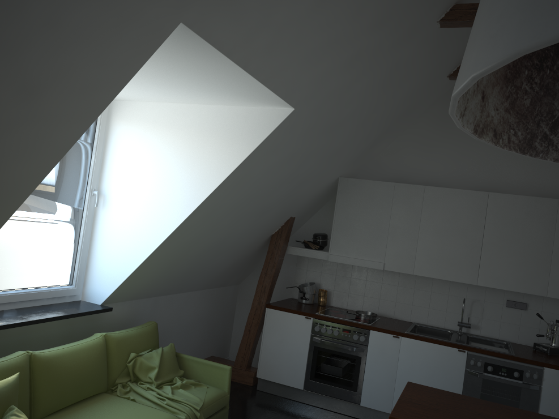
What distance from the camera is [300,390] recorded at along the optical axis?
5.14m

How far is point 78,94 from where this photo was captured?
2089 millimetres

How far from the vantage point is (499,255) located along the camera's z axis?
4.76 m

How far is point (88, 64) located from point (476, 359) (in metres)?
4.04

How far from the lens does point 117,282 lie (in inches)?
154

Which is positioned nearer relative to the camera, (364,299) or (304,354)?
(304,354)

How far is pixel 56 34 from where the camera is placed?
1.80 metres

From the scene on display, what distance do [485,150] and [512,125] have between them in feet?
16.3

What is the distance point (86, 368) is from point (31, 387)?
0.38m

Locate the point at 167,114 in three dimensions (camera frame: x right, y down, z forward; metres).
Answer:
(-0.86, -0.73, 3.86)

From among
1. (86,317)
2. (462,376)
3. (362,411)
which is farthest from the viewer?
(362,411)

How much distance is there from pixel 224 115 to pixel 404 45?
4.84 ft

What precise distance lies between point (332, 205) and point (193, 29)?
152 inches

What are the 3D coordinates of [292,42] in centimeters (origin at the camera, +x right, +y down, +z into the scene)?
(7, -94, 281)

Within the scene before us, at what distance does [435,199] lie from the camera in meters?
5.02

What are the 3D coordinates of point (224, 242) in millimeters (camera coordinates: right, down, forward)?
(-513, 309, 4689)

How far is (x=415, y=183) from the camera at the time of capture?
18.2 feet

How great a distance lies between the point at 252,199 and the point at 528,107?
3.60m

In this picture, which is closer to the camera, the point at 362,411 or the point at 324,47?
the point at 324,47

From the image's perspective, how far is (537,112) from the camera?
746 millimetres

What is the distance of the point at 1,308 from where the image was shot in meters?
3.36

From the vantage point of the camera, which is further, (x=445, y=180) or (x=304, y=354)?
(x=445, y=180)

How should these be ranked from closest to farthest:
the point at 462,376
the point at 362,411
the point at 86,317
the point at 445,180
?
the point at 86,317 → the point at 462,376 → the point at 362,411 → the point at 445,180
